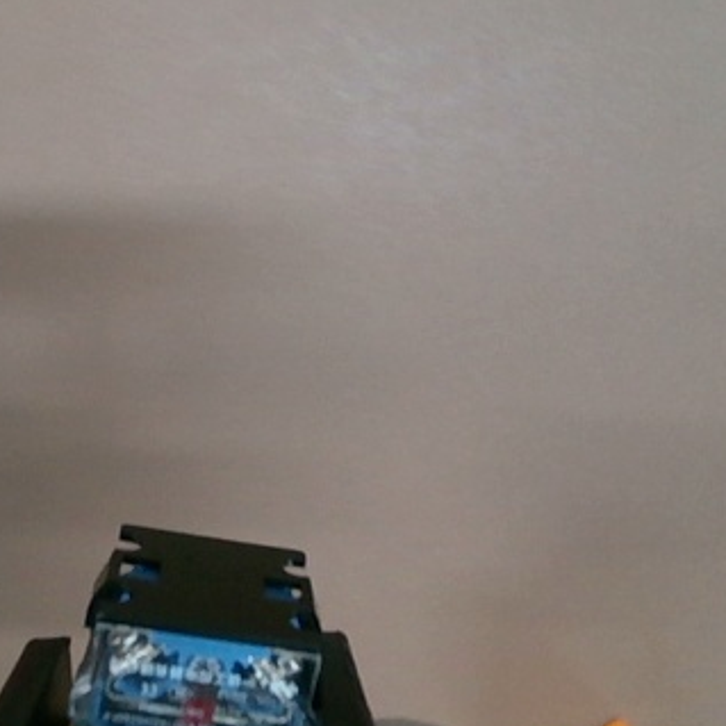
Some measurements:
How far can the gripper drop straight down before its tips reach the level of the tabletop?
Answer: 148 mm
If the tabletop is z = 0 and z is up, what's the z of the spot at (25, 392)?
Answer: 0 mm
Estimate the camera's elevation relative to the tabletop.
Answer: 294 mm
